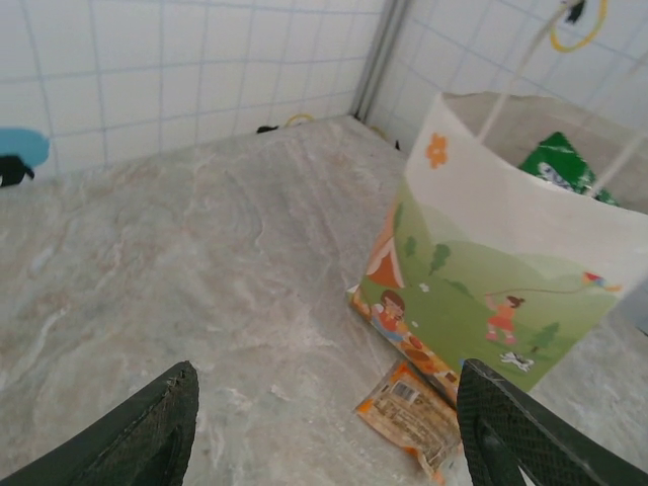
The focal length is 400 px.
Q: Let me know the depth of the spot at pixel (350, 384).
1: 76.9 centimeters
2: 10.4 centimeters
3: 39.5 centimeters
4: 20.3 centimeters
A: 3
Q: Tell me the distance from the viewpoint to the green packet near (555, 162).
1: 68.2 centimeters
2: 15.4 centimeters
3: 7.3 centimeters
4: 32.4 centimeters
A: 4
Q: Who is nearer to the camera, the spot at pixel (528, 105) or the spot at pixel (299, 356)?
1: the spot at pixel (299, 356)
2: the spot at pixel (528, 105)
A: 2
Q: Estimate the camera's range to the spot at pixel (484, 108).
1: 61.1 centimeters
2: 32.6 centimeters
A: 2
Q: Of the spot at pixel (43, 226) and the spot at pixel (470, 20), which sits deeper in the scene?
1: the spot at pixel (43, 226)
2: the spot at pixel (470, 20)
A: 2
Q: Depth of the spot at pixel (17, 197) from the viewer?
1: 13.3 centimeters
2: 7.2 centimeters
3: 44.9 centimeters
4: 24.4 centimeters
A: 3
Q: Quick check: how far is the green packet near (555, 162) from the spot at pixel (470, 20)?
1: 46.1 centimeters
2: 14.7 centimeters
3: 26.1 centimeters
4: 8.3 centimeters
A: 1
